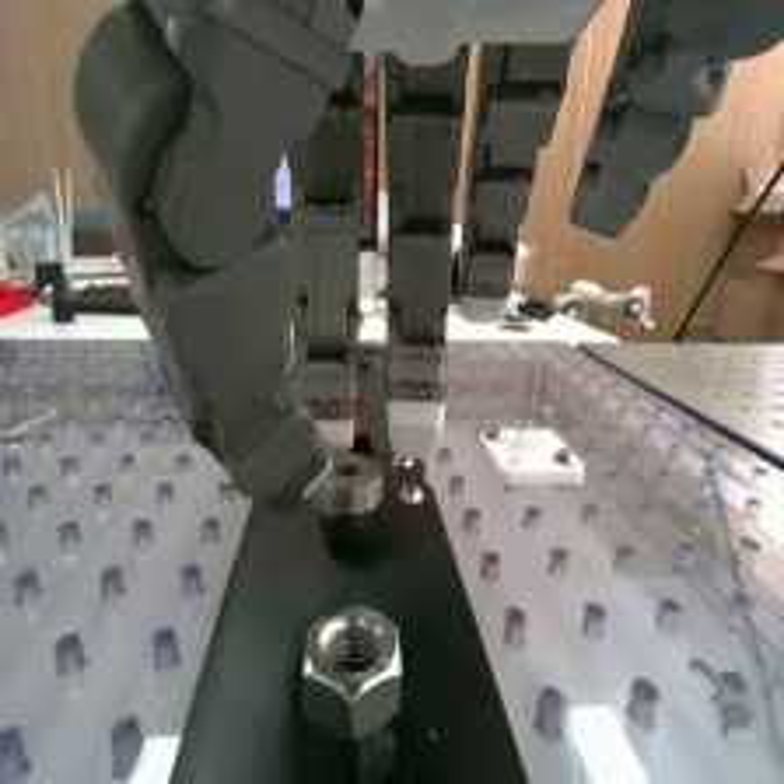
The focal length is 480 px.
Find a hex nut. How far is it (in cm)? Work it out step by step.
Position in the image: (362, 684)
Edges: (302, 673), (400, 673)
Apparent span = 400 - 302 = 98 px
True span ≈ 1.8 cm
Depth = focal length · true span / apparent span = 480 · 1.8 / 98 = 8.8 cm
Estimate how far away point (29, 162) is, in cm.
235.6
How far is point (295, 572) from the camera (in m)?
0.137
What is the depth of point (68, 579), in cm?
14.6
